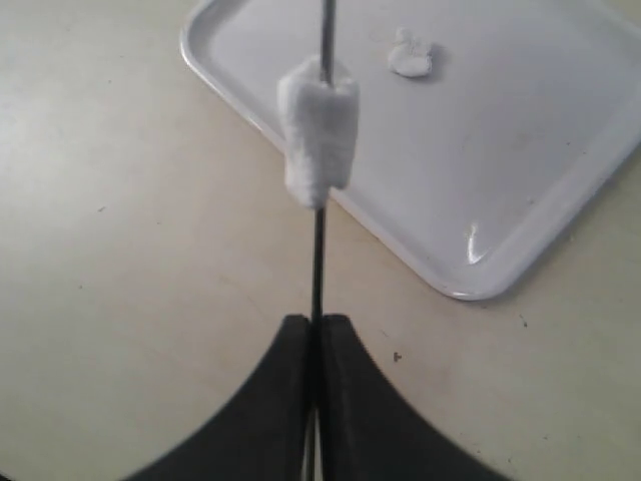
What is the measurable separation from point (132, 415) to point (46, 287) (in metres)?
0.096

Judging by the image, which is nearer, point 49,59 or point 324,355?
point 324,355

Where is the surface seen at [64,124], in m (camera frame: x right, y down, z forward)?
(-0.169, -0.063, 0.331)

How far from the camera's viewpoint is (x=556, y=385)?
261mm

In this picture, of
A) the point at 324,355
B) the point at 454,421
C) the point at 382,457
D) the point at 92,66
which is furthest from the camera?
the point at 92,66

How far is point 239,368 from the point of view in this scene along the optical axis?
283 millimetres

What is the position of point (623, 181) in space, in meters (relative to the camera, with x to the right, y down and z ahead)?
(0.171, -0.021, 0.280)

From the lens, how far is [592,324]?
26.6cm

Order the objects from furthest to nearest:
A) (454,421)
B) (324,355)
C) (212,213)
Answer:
1. (212,213)
2. (454,421)
3. (324,355)

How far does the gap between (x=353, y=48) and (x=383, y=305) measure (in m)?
0.162

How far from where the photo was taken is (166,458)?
62mm

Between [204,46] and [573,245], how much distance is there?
257mm

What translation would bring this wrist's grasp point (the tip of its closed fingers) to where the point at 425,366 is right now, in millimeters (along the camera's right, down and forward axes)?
(59, 48, 151)

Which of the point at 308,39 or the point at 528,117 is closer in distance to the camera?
the point at 528,117

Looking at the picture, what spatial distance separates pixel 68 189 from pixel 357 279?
0.637 ft

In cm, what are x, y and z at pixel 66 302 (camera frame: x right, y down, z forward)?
(-15.4, 5.0, 30.5)

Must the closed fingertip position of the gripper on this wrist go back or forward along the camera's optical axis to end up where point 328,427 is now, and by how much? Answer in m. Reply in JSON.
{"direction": "back", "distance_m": 0.031}

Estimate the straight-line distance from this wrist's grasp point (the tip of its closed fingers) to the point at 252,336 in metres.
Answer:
0.174

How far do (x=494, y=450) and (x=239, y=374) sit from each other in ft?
0.464

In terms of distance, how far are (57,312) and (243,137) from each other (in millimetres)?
156

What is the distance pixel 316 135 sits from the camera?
0.334 ft

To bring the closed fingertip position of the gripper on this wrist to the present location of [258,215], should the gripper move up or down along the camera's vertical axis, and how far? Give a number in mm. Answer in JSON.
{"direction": "up", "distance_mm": 34}

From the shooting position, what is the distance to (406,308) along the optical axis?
27.9cm

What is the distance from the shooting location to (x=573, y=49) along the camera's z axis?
0.298 metres

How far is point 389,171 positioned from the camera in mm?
297

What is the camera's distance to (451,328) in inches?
10.77

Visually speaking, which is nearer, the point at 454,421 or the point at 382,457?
the point at 382,457
